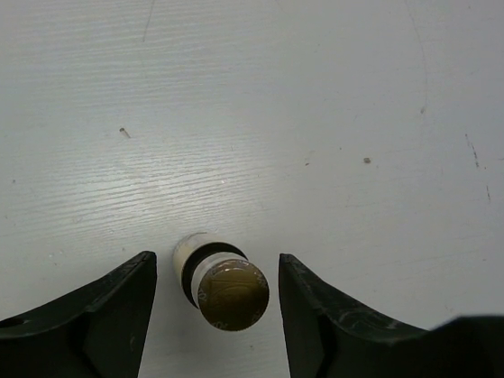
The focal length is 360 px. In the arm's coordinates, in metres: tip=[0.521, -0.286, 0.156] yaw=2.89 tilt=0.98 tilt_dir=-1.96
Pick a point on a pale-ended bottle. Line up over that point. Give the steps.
Pale-ended bottle: at (224, 286)
Spot straight below the gripper: (215, 259)
Error right in the picture ≈ 0.000 m
Error up in the picture ≈ -0.009 m
Picture right, in the arm's axes = (cos(yaw), sin(yaw)) = (cos(2.89), sin(2.89)) = (-0.969, 0.249)
Picture up, in the arm's axes = (-sin(yaw), cos(yaw)) = (-0.249, -0.969)
Move = error right × picture right + error up × picture up = 0.000 × (-0.969, 0.249) + (-0.009) × (-0.249, -0.969) = (0.002, 0.009) m
Target = tip + move = (0.521, -0.286) + (0.002, 0.009) = (0.523, -0.277) m
Distance to move = √(0.002² + 0.009²) = 0.009 m
Lined up before moving (within 0.02 m)? 0.009 < 0.02, so yes
